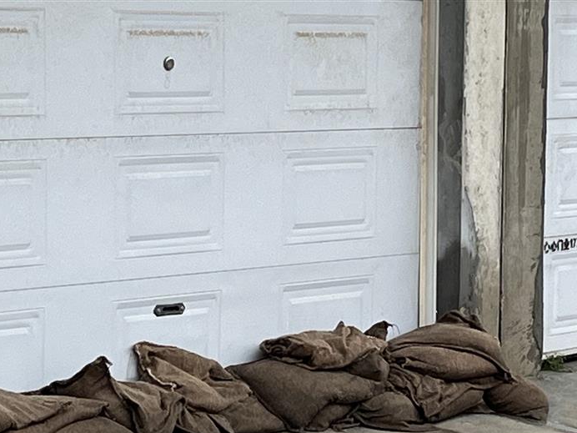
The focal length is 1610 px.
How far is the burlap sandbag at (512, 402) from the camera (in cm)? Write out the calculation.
Edges: (483, 395), (549, 408)
Real size ≈ 35.7 cm
Size in the image = sqrt((549 - 483)^2 + (408 - 395)^2) = 67 px
Depth = focal length * real size / size in the image = 1610 * 35.7 / 67 = 857.9 cm
